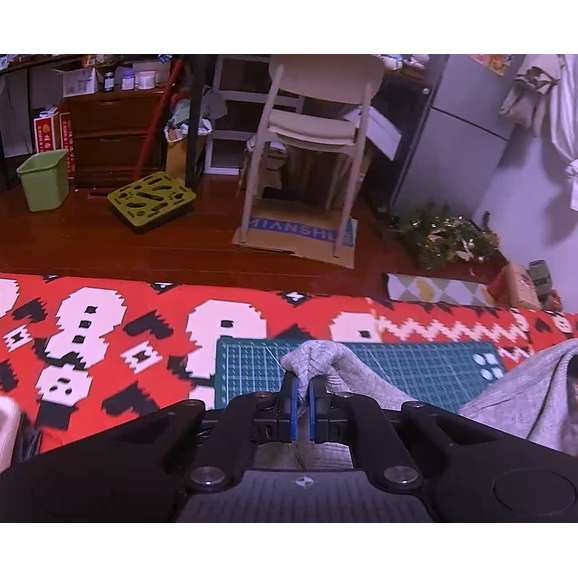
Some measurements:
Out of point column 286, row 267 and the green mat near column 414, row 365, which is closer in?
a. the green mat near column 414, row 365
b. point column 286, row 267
a

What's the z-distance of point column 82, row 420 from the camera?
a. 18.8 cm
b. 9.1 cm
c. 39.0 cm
a

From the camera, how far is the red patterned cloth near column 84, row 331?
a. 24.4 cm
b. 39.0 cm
a

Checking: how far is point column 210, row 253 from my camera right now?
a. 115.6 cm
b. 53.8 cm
a

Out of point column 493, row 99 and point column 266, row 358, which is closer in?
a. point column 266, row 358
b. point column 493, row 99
a

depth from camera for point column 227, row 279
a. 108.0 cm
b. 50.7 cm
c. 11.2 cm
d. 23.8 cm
a

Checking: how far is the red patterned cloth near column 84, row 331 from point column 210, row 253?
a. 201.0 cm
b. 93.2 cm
b

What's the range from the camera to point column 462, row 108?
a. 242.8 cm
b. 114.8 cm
b

